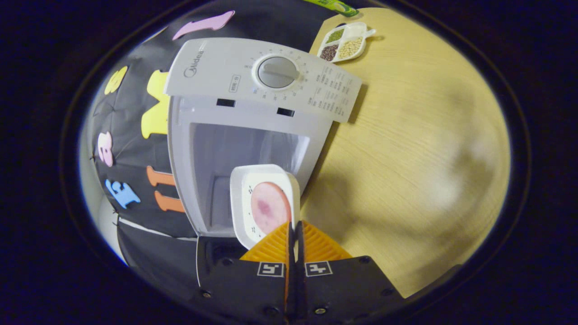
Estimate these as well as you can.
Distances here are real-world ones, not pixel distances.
Query: Between the spot at pixel [289, 91] and the spot at pixel [253, 158], what's the distance? Tell me briefly.
Result: Just about 0.362 meters.
Query: Distance of the spot at pixel [241, 70] from the lens? Tell me briefly.
Result: Depth: 0.106 meters.
Query: Not the pixel distance, the real one: how far is the spot at pixel [177, 214] from the spot at pixel [188, 200]? Tell me briefly.
Result: Somewhere around 0.619 meters.
Query: Compare the depth of the spot at pixel [253, 158] and the spot at pixel [289, 91]. Which is farther? Tell me briefly.
Result: Probably the spot at pixel [253, 158].
